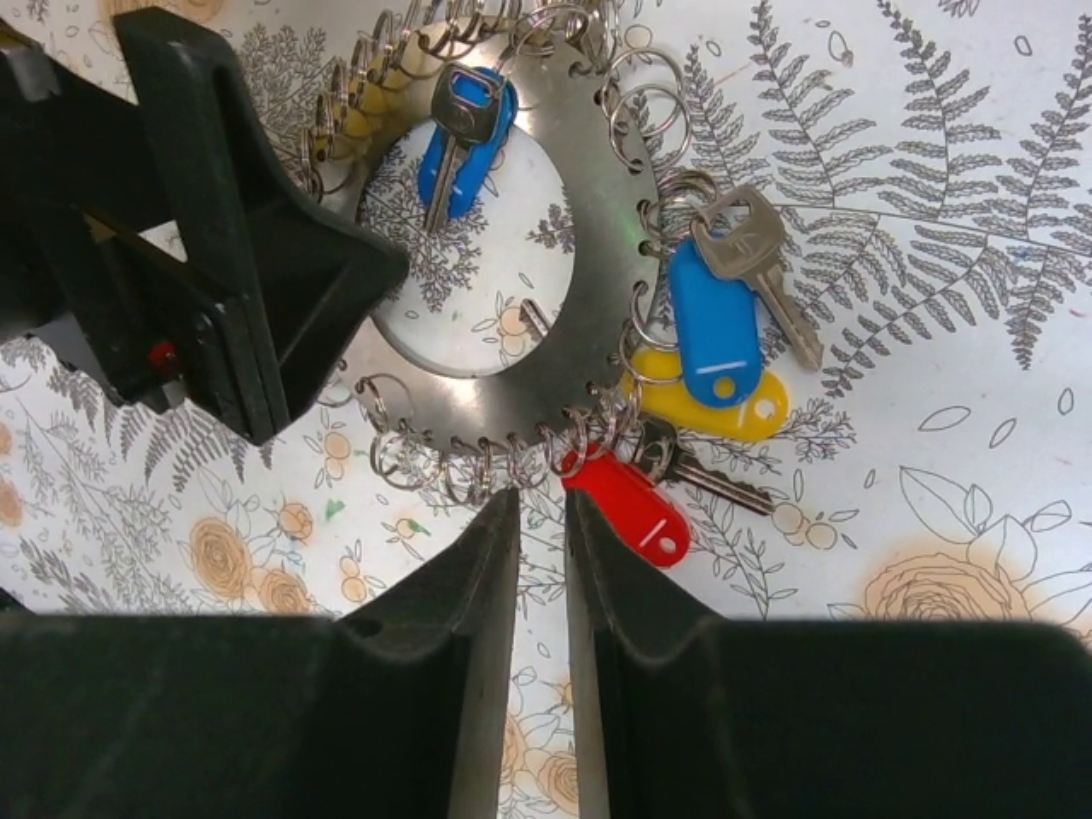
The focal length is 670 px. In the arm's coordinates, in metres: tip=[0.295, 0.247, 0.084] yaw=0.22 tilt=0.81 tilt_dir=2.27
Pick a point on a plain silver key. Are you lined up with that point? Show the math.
Plain silver key: at (666, 459)
Going straight down, the gripper lands at: (639, 442)
Gap right in the image ~ 0.009 m
Gap up in the image ~ -0.005 m
Image right, in the arm's axes = (cos(yaw), sin(yaw)) = (cos(0.22), sin(0.22)) = (0.976, 0.218)
Image up, in the arm's axes = (-sin(yaw), cos(yaw)) = (-0.218, 0.976)
Move = gap right * image right + gap up * image up = 0.009 * (0.976, 0.218) + (-0.005) * (-0.218, 0.976) = (0.010, -0.003) m
Goal = tip + move = (0.295, 0.247) + (0.010, -0.003) = (0.305, 0.244) m
Length of the move = sqrt(0.010**2 + (-0.003)**2) = 0.010 m
Lined up (within 0.02 m)? 0.010 < 0.02, so yes
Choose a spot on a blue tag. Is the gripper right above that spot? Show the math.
Blue tag: at (714, 307)
Going straight down, the gripper lands at: (639, 442)
Gap right in the image ~ 0.024 m
Gap up in the image ~ 0.042 m
Image right, in the arm's axes = (cos(yaw), sin(yaw)) = (cos(0.22), sin(0.22)) = (0.976, 0.218)
Image up, in the arm's axes = (-sin(yaw), cos(yaw)) = (-0.218, 0.976)
Move = gap right * image right + gap up * image up = 0.024 * (0.976, 0.218) + 0.042 * (-0.218, 0.976) = (0.014, 0.046) m
Goal = tip + move = (0.295, 0.247) + (0.014, 0.046) = (0.309, 0.293) m
Length of the move = sqrt(0.014**2 + 0.046**2) = 0.048 m
Lined up (within 0.02 m)? 0.048 >= 0.02, so no
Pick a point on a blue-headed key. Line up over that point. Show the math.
Blue-headed key: at (475, 103)
Going straight down, the gripper lands at: (639, 442)
Gap right in the image ~ -0.052 m
Gap up in the image ~ 0.104 m
Image right, in the arm's axes = (cos(yaw), sin(yaw)) = (cos(0.22), sin(0.22)) = (0.976, 0.218)
Image up, in the arm's axes = (-sin(yaw), cos(yaw)) = (-0.218, 0.976)
Move = gap right * image right + gap up * image up = -0.052 * (0.976, 0.218) + 0.104 * (-0.218, 0.976) = (-0.073, 0.090) m
Goal = tip + move = (0.295, 0.247) + (-0.073, 0.090) = (0.222, 0.337) m
Length of the move = sqrt((-0.073)**2 + 0.090**2) = 0.116 m
Lined up before moving (within 0.02 m)? 0.116 >= 0.02, so no
